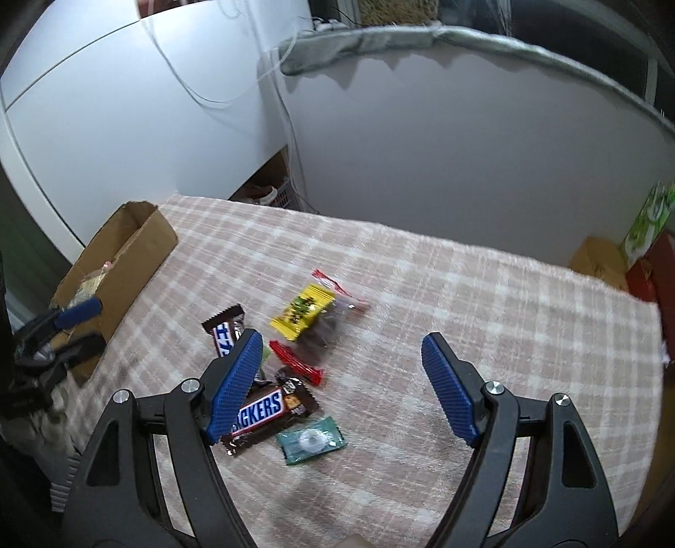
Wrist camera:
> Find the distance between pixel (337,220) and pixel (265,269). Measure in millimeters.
95
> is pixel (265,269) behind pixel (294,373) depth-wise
Yes.
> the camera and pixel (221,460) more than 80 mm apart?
Yes.
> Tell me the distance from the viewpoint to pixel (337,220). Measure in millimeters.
287
